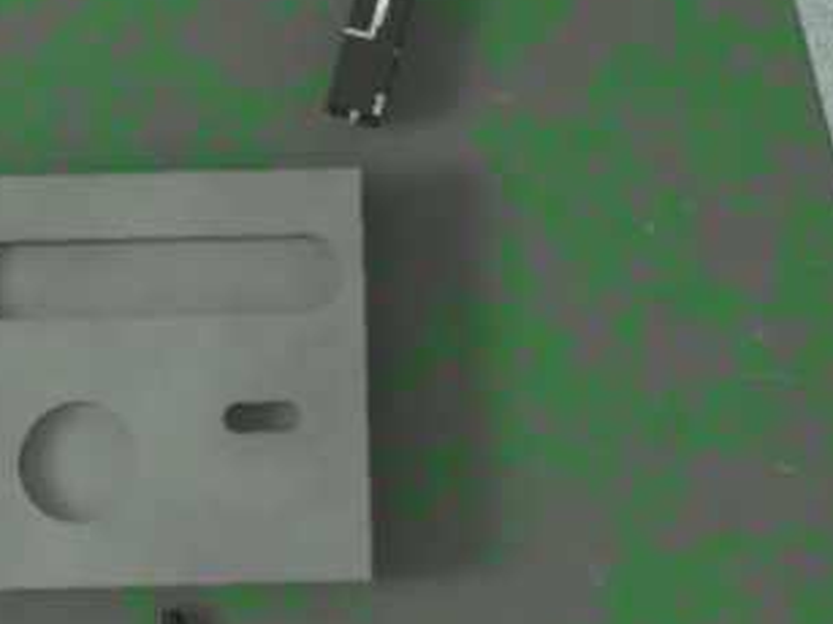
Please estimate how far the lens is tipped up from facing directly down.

11 degrees

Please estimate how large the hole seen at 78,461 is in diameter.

39mm

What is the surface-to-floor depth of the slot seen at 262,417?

10mm

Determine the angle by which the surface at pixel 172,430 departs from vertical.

90 degrees

